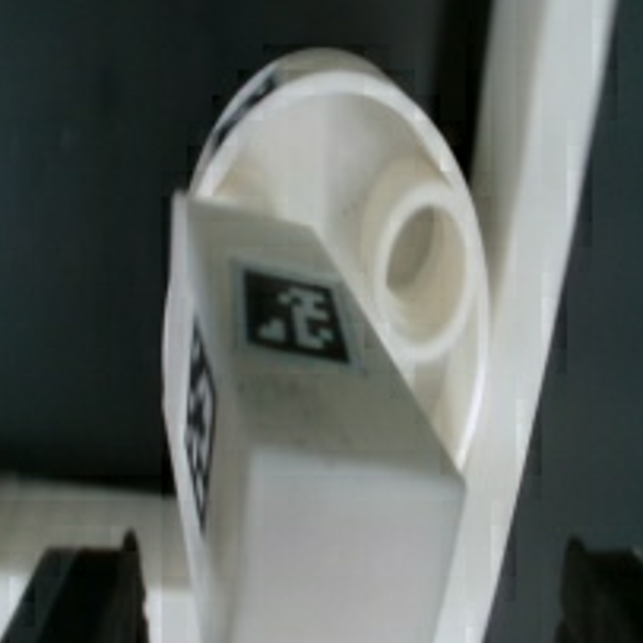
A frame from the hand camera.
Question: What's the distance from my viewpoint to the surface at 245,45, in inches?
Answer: Somewhere near 6.2 in.

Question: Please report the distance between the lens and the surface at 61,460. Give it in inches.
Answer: Somewhere near 7.1 in.

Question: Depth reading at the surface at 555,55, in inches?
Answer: That's 5.7 in.

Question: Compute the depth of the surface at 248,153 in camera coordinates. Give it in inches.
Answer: Maybe 6.2 in.

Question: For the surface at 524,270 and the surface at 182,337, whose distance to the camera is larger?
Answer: It would be the surface at 524,270.

